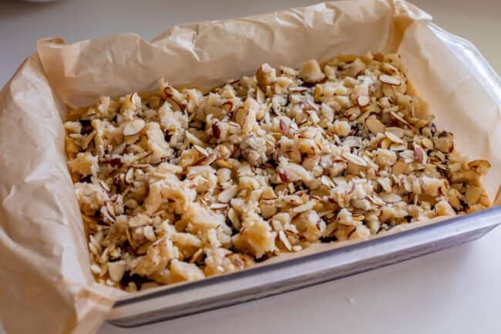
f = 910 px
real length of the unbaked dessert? 11.4 in
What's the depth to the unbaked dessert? 25.6 in
